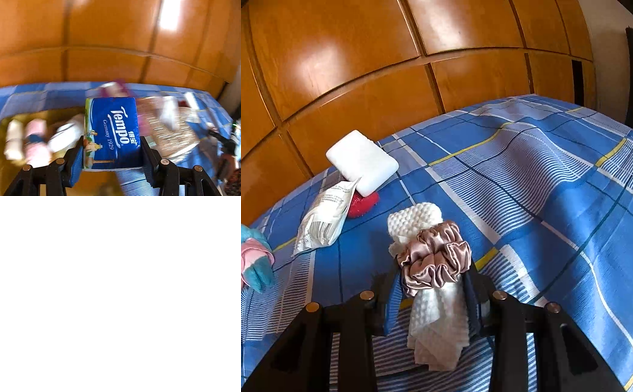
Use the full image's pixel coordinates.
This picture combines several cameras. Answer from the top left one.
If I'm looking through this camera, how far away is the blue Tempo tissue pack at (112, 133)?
4 inches.
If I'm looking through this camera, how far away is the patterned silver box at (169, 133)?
8 inches.
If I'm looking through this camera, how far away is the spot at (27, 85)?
16 inches.
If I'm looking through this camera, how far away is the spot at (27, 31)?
12 inches.
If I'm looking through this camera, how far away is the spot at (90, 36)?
16 inches.
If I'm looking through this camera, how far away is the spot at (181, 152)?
7 inches.
